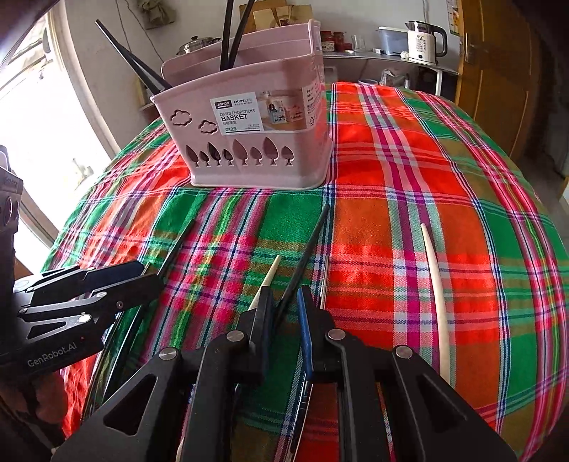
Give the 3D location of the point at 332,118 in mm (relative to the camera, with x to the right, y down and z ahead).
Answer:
(69, -167, 266)

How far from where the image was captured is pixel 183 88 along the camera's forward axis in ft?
0.420

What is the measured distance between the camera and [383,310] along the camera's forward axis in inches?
4.39

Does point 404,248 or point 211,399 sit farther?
point 404,248

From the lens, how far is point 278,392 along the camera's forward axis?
9.5 centimetres

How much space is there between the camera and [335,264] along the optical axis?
13.5 centimetres

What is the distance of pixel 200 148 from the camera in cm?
18.2

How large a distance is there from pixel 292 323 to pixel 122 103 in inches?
59.29

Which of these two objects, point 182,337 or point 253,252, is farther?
point 253,252

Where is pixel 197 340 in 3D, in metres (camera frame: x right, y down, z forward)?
(-0.053, 0.064, 0.119)

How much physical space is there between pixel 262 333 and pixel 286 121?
0.440 feet

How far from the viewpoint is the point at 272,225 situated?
0.164 meters

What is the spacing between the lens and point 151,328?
127 mm

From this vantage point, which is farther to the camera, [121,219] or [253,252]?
[121,219]

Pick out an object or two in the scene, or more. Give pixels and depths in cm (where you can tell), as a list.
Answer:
- silver chopstick [324,280]: 13.0 cm
- kettle [423,41]
- wooden door [498,71]
- black chopstick [309,245]: 14.8 cm

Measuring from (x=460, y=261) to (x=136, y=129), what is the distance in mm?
1579

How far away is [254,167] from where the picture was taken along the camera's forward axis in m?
0.185

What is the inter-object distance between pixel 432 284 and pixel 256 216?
0.137 meters
